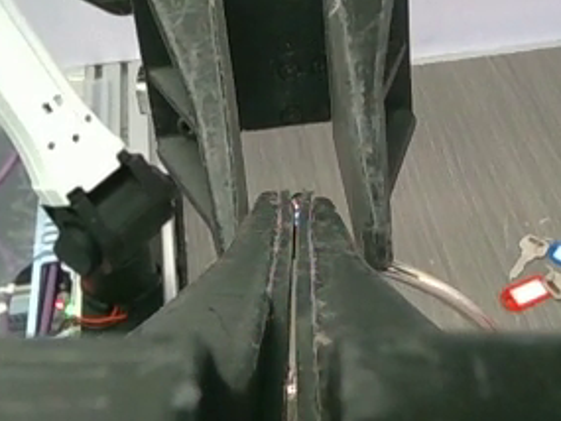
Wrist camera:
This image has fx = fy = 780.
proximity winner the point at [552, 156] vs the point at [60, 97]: The point at [60, 97]
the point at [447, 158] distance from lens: 77.7 centimetres
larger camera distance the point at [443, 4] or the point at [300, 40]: The point at [443, 4]
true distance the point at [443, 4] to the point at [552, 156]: 23.7 centimetres
